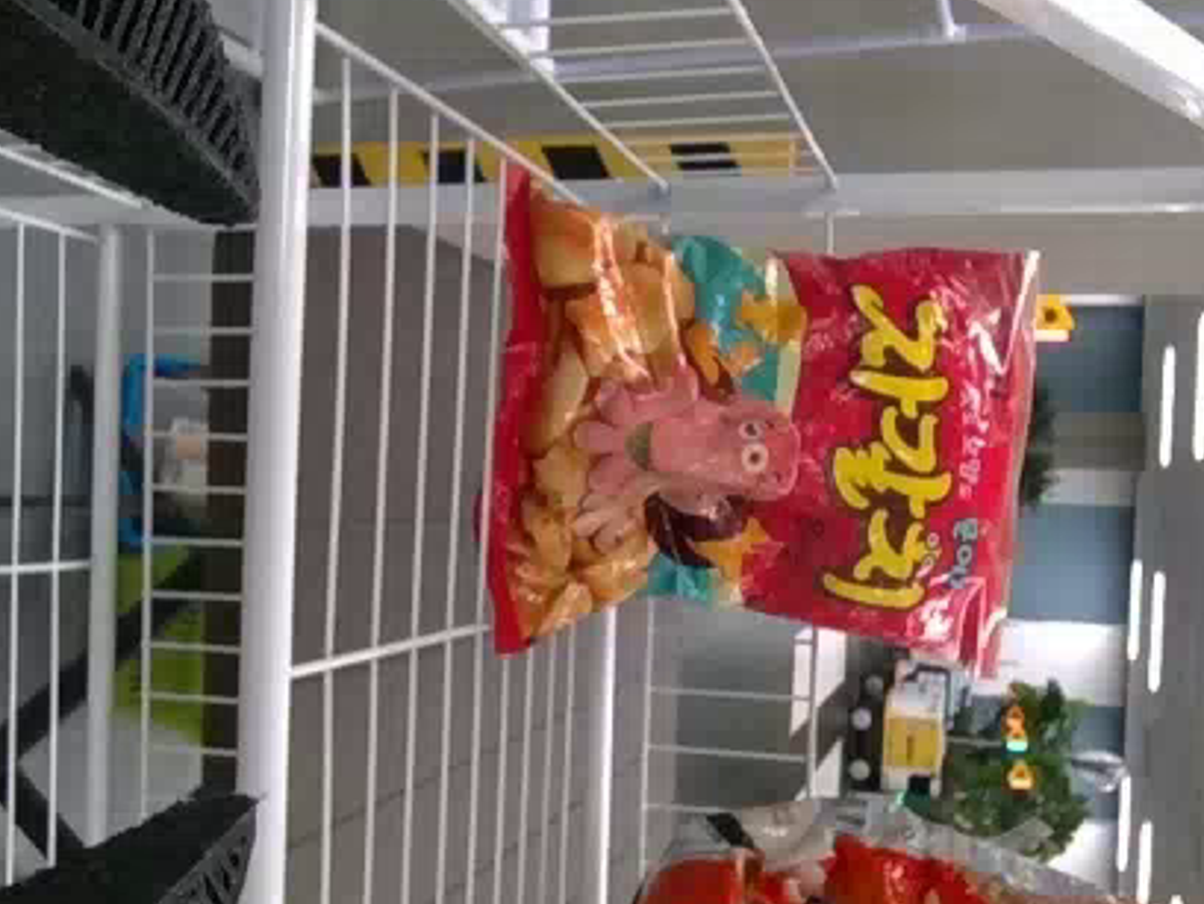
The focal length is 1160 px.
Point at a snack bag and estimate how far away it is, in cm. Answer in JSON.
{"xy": [787, 437], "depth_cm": 41.6}
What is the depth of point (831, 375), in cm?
42.6
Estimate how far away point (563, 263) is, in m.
0.41
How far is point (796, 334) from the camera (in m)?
0.43
